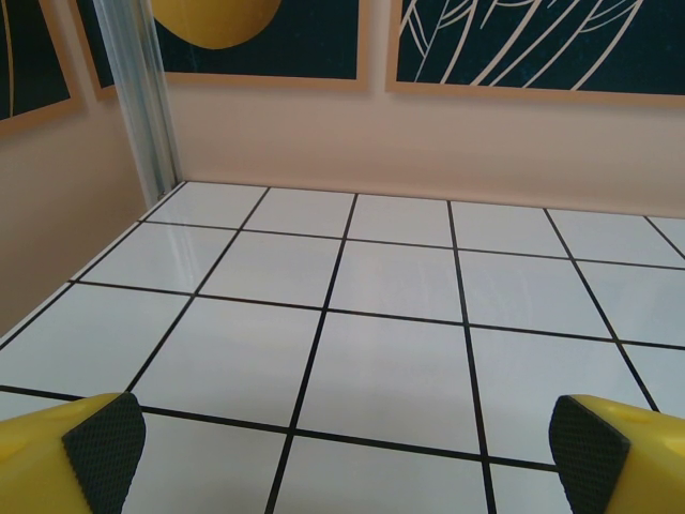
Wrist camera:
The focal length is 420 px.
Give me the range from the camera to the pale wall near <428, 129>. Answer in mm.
It's about 452 millimetres away.
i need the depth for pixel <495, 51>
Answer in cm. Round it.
41 centimetres, roughly.
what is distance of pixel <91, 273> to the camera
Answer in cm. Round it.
The depth is 34 centimetres.
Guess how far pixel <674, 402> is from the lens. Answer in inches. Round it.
Around 9 inches.
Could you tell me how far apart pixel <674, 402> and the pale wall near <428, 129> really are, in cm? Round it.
Just about 32 centimetres.
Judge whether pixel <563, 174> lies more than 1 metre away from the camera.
no
